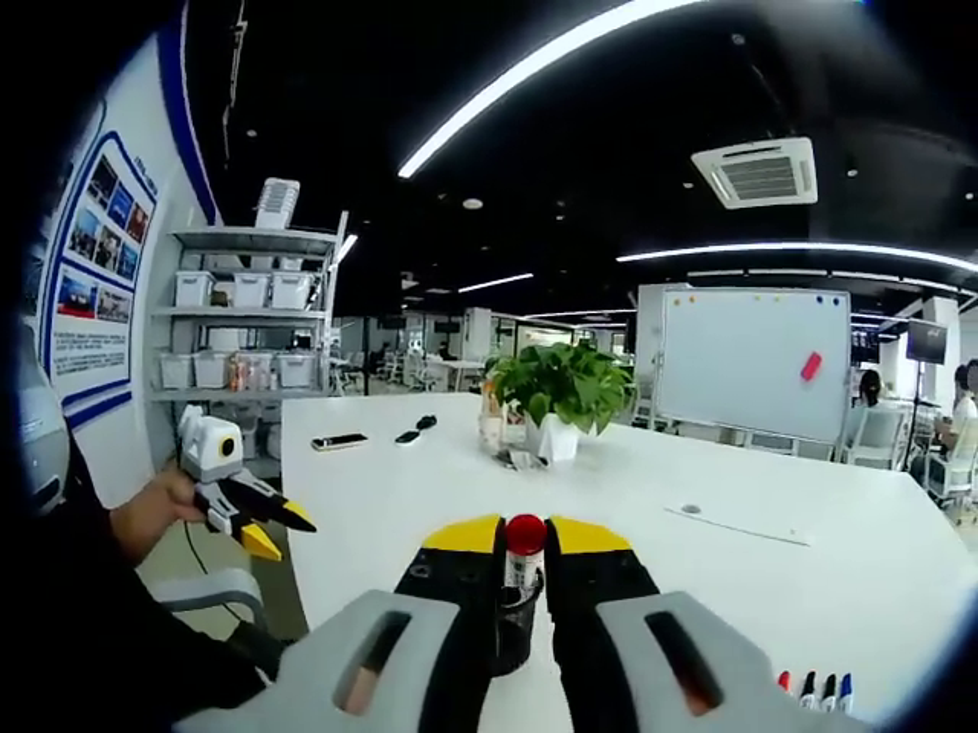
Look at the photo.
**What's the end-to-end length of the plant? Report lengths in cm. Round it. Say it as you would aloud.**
thirty-six centimetres

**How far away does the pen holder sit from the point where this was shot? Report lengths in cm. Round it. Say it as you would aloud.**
eighteen centimetres

